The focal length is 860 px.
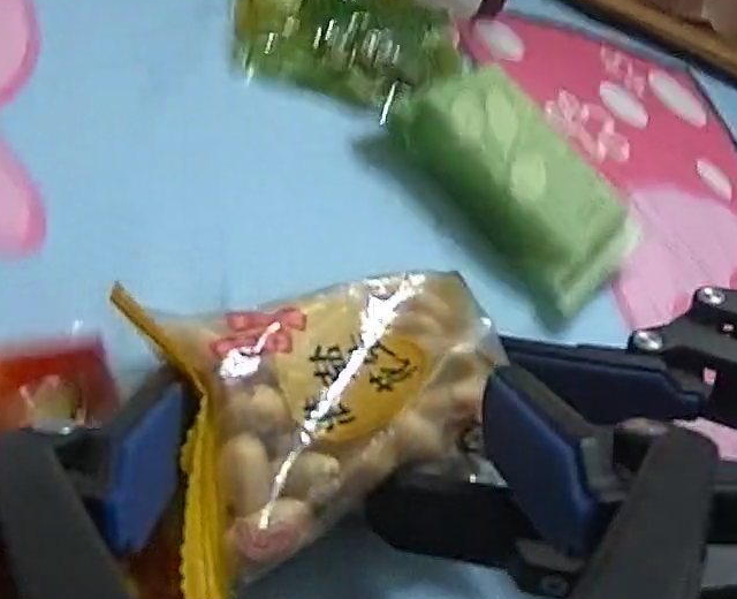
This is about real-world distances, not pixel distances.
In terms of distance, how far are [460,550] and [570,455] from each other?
5.6cm

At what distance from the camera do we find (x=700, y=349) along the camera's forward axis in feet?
0.611

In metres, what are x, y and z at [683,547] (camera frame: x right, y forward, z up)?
(0.030, 0.077, -0.025)

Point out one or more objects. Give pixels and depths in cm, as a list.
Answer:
- dark green packet (346, 42): 27.9 cm
- peanut bag (323, 410): 14.5 cm
- pale green packet (507, 180): 25.0 cm

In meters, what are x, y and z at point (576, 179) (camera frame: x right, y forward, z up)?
(0.067, 0.270, 0.038)

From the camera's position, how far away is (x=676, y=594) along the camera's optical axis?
71 mm

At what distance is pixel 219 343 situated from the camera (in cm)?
14.6

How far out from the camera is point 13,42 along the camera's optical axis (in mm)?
211

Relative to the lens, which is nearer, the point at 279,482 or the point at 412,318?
the point at 279,482

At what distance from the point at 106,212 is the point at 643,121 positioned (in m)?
0.277

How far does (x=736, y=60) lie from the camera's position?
0.516 metres

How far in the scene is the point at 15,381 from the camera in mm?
145

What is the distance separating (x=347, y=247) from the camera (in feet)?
0.750

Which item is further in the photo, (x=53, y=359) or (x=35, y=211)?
(x=35, y=211)

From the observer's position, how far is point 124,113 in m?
0.217

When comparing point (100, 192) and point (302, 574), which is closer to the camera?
point (302, 574)

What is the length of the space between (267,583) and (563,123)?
0.239m

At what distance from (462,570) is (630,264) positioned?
15.0cm
